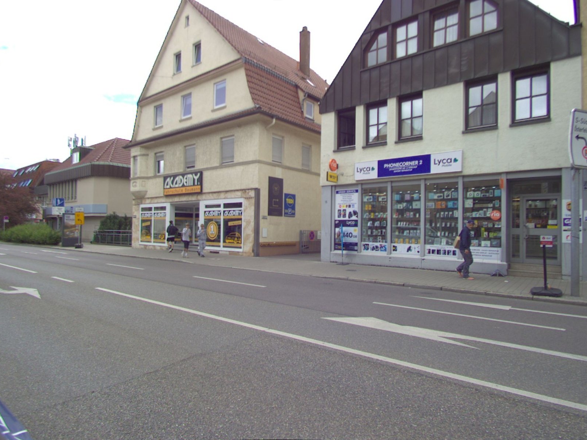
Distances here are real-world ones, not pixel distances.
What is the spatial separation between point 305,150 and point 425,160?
9.77m

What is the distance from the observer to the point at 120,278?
10531mm

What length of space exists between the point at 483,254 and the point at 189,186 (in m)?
15.8

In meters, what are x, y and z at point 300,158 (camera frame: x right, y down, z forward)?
(0.38, -3.45, 20.99)

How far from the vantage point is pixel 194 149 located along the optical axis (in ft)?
71.6

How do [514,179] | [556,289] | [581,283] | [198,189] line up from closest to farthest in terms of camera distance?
[556,289]
[581,283]
[514,179]
[198,189]

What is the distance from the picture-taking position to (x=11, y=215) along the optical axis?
40.9 m

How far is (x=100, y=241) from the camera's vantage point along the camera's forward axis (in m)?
35.0

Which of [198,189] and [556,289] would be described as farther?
[198,189]

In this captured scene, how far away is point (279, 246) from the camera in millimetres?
19464

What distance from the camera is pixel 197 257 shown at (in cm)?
1865

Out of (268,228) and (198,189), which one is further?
(198,189)

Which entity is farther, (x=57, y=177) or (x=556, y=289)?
(x=57, y=177)

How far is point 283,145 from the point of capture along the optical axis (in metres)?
19.9

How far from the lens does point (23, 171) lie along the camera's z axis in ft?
244

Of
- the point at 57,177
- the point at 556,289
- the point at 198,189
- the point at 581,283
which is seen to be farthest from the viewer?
the point at 57,177

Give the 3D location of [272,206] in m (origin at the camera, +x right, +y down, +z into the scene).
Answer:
(-1.11, -0.69, 18.99)

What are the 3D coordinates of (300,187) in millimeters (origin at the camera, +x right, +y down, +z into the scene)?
(402, -1808, 21012)

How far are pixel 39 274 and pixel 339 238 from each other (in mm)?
10761

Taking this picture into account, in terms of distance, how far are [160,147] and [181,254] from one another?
914 centimetres

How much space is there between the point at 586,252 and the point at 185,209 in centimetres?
2162

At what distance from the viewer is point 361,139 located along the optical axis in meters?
14.8

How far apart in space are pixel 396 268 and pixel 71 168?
133ft
